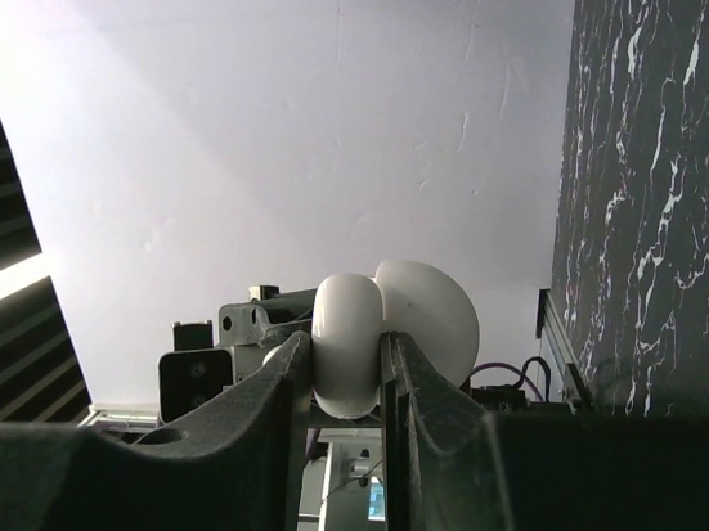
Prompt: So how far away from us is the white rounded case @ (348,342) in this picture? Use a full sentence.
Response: The white rounded case @ (348,342) sits 5 in from the camera.

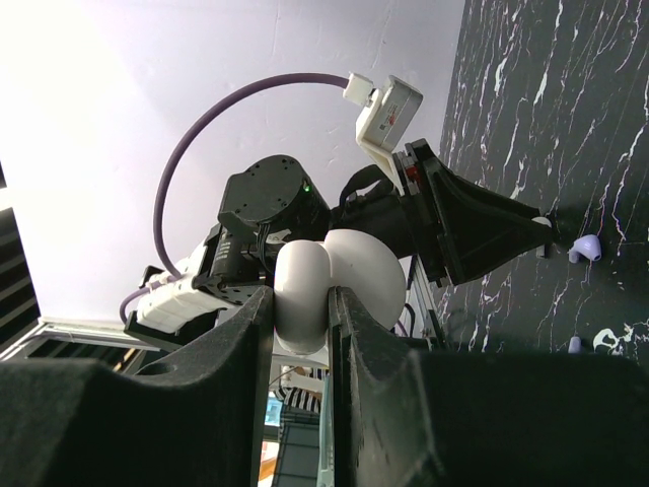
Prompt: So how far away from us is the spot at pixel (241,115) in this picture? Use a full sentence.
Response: The spot at pixel (241,115) sits 31 in from the camera.

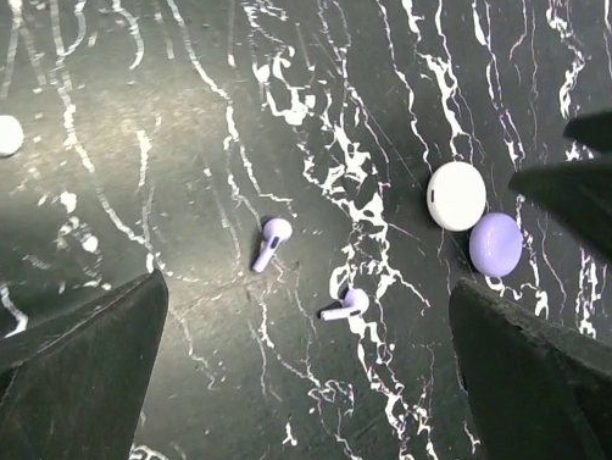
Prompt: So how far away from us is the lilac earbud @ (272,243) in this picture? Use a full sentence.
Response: The lilac earbud @ (272,243) sits 11 in from the camera.

